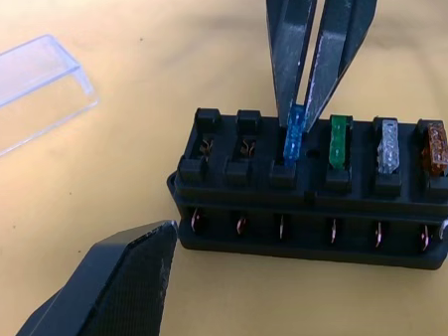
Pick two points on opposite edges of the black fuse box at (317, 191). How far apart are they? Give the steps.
Actual size: about 4.8 cm
Edges: (312, 259), (323, 120)
Size in pixels = sqrt((323 - 312)^2 + (259 - 120)^2) = 139 px
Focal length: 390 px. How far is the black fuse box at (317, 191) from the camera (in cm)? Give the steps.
Distance = focal length * actual size / size in pixels = 390 * 4.8 / 139 = 13.5 cm
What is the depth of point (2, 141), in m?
0.18
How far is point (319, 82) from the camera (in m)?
0.12
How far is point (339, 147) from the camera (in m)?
0.12
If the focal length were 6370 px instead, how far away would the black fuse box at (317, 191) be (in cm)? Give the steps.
Distance = focal length * actual size / size in pixels = 6370 * 4.8 / 139 = 220.0 cm
